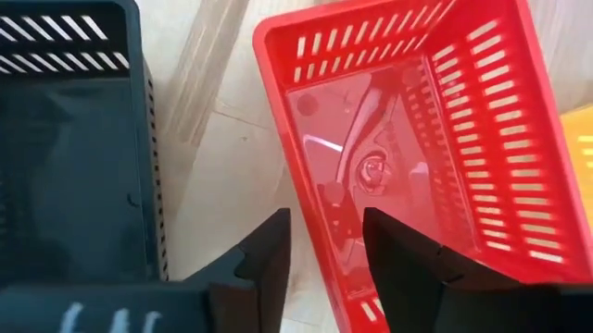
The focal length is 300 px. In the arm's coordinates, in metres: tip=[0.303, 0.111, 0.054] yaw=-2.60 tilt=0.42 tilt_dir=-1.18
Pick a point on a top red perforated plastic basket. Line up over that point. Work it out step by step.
Top red perforated plastic basket: pixel (410, 97)
Going straight down, the gripper lands at: (324, 220)
Gap right in the image: about 0.062 m
Gap up in the image: about 0.066 m
Image right, in the arm's axes = (cos(yaw), sin(yaw)) = (cos(-2.60), sin(-2.60)) = (-0.857, -0.516)
Image up, in the arm's axes = (-sin(yaw), cos(yaw)) = (0.516, -0.857)
Move = gap right * image right + gap up * image up = 0.062 * (-0.857, -0.516) + 0.066 * (0.516, -0.857) = (-0.019, -0.089) m
Goal = tip + move = (0.303, 0.111) + (-0.019, -0.089) = (0.284, 0.022) m
Distance to move = sqrt((-0.019)^2 + (-0.089)^2) = 0.091 m
Already lined up (within 0.02 m)? 0.091 >= 0.02, so no
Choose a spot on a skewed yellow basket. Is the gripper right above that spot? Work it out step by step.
Skewed yellow basket: pixel (577, 119)
Going straight down, the gripper lands at: (324, 220)
Gap right in the image: about 0.173 m
Gap up in the image: about 0.056 m
Image right, in the arm's axes = (cos(yaw), sin(yaw)) = (cos(-2.60), sin(-2.60)) = (-0.857, -0.516)
Image up, in the arm's axes = (-sin(yaw), cos(yaw)) = (0.516, -0.857)
Move = gap right * image right + gap up * image up = 0.173 * (-0.857, -0.516) + 0.056 * (0.516, -0.857) = (-0.119, -0.137) m
Goal = tip + move = (0.303, 0.111) + (-0.119, -0.137) = (0.184, -0.026) m
Distance to move = sqrt((-0.119)^2 + (-0.137)^2) = 0.181 m
Lined up (within 0.02 m)? 0.181 >= 0.02, so no
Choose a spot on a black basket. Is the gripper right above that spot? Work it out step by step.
Black basket: pixel (81, 208)
Going straight down, the gripper lands at: (324, 220)
Gap right in the image: about -0.119 m
Gap up in the image: about -0.001 m
Image right, in the arm's axes = (cos(yaw), sin(yaw)) = (cos(-2.60), sin(-2.60)) = (-0.857, -0.516)
Image up, in the arm's axes = (-sin(yaw), cos(yaw)) = (0.516, -0.857)
Move = gap right * image right + gap up * image up = -0.119 * (-0.857, -0.516) + (-0.001) * (0.516, -0.857) = (0.101, 0.062) m
Goal = tip + move = (0.303, 0.111) + (0.101, 0.062) = (0.404, 0.173) m
Distance to move = sqrt(0.101^2 + 0.062^2) = 0.119 m
Lined up (within 0.02 m)? 0.119 >= 0.02, so no
